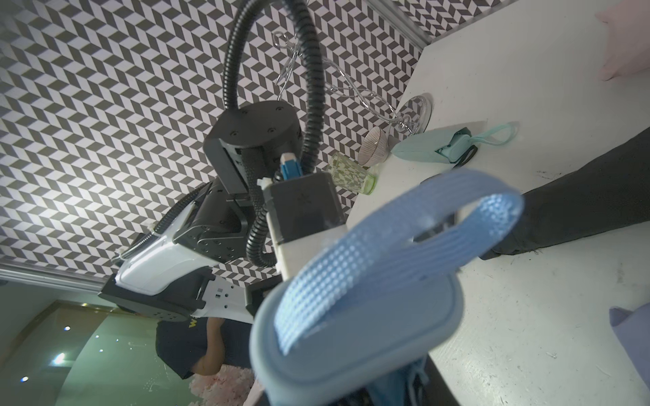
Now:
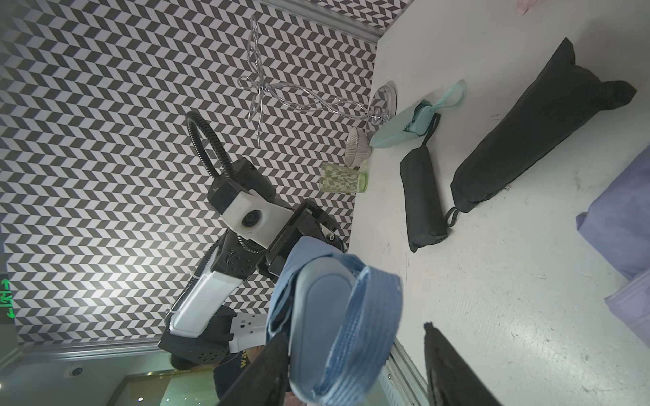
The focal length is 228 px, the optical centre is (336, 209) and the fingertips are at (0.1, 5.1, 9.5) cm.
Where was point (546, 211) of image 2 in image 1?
[575, 291]
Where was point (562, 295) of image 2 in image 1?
[571, 382]
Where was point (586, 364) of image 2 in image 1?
out of view
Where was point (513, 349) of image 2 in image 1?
out of view
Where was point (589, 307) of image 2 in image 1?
[597, 404]
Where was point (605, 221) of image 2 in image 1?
[649, 329]
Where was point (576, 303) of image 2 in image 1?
[585, 396]
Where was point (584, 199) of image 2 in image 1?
[623, 294]
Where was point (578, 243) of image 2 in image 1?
[605, 337]
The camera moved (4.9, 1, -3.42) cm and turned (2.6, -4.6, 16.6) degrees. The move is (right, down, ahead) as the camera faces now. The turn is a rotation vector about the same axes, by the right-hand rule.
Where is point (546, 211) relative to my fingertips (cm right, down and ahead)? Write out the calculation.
Same point in image 1: (575, 291)
Lens distortion: small
Corrected for the turn = (575, 291) rotated by (-2.6, 4.6, -16.6) degrees = (637, 228)
Parallax in x = 637 − 546 = 91 px
Pixels from centre = 637 − 336 = 301 px
Depth = (focal length × move right − pixels from centre × move ahead) / parallax = (228 × 4.9 − 301 × (-3.42)) / 91 = (1117.2 − (-1029.42)) / 91 = 2146.62 / 91 = 23.6 cm
Right of the camera = (x − centre x) × depth / focal length = (546 − 336) × 23.6 / 228 = 21.7 cm
Down from the camera = (y − centre y) × depth / focal length = (211 − 209) × 23.6 / 228 = 0.2 cm
From the fingertips = (right, down, depth) − fingertips = (21.7, 0.2, 23.6) − (0.1, 5.1, 9.5) = (21.6, -4.9, 14.1) cm
If I closed now, would that point be between the fingertips? no
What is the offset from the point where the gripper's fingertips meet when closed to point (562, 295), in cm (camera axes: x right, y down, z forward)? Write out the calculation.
Same point in image 1: (571, 382)
Lens distortion: small
Corrected for the turn = (571, 382) rotated by (-2.6, 4.6, -16.6) degrees = (670, 329)
Parallax in x = 670 − 562 = 108 px
Pixels from centre = 670 − 336 = 334 px
Depth = (focal length × move right − pixels from centre × move ahead) / parallax = (228 × 4.9 − 334 × (-3.42)) / 108 = (1117.2 − (-1142.28)) / 108 = 2259.48 / 108 = 20.9 cm
Right of the camera ≈ 20.8 cm
Down from the camera ≈ 7.4 cm
From the fingertips = (right, down, depth) − fingertips = (20.8, 7.4, 20.9) − (0.1, 5.1, 9.5) = (20.7, 2.3, 11.4) cm
If I closed now, would that point be between the fingertips? no
